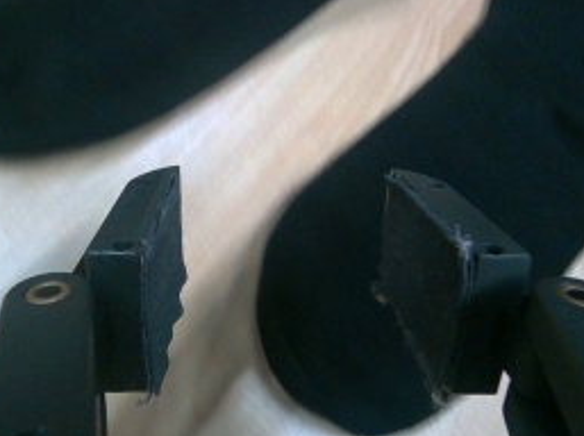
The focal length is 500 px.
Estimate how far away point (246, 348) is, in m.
0.13
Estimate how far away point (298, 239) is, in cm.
14.5
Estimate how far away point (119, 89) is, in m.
0.15
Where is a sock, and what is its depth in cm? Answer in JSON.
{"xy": [528, 126], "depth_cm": 18.3}
